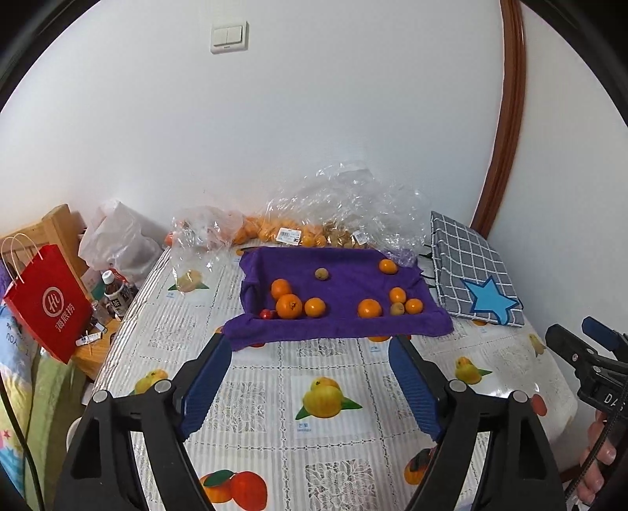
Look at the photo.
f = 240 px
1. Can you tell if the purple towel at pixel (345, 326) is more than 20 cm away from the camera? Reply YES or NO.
YES
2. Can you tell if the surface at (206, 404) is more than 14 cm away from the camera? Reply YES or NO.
NO
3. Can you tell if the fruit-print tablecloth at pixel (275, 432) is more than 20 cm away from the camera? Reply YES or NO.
YES
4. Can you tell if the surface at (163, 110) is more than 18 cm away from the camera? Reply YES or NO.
YES
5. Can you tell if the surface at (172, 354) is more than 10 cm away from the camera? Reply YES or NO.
YES
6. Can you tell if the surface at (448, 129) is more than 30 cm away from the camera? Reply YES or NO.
YES
